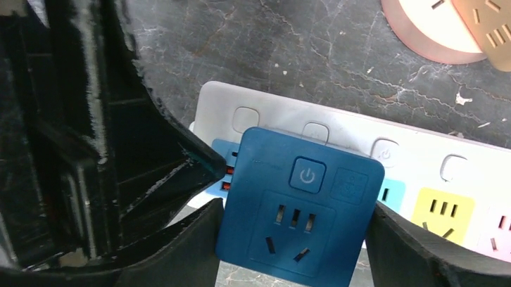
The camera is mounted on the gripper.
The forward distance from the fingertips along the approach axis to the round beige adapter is 8.7 cm.
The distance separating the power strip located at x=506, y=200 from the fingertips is 12.6 cm.
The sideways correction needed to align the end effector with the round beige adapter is 7.5 cm right.
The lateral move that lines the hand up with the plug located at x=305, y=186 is 0.5 cm right.
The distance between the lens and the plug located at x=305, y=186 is 12.1 cm.
